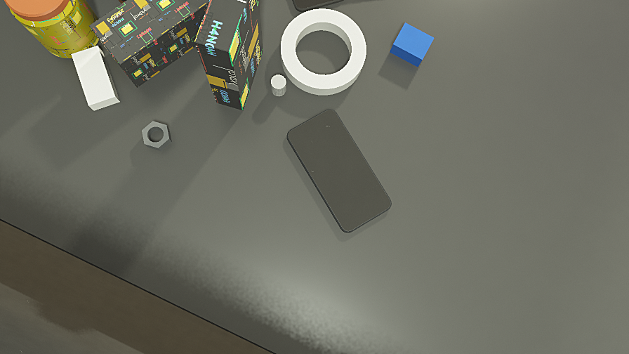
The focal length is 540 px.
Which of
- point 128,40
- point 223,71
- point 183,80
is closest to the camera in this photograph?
point 223,71

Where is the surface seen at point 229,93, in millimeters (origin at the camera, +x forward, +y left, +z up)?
(665, 106, 103)

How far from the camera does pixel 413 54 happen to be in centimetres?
72.1

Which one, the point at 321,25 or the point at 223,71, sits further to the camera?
the point at 321,25

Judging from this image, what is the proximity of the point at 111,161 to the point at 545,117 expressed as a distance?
0.59 m

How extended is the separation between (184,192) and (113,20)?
227 mm

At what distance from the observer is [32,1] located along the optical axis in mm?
609

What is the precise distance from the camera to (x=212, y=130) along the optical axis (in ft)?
2.33

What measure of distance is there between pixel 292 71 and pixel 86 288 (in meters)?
0.56

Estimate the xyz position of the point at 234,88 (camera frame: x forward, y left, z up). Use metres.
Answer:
(0.639, 0.096, 0.106)

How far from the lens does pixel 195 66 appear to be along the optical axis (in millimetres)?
727

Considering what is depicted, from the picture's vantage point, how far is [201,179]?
697 millimetres

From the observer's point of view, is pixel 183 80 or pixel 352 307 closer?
pixel 352 307

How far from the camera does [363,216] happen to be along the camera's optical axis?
692 mm

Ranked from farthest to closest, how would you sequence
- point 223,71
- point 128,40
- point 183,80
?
point 183,80 > point 128,40 > point 223,71

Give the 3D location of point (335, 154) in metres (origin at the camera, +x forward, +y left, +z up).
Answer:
(0.706, -0.028, 0.029)

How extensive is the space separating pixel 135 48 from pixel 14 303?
1.094ft

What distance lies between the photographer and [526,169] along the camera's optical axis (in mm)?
725

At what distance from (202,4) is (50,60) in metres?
0.23

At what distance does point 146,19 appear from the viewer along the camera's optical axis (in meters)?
0.65

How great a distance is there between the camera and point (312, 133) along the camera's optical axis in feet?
2.33

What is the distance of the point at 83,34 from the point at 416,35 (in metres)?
0.43

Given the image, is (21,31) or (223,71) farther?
(21,31)
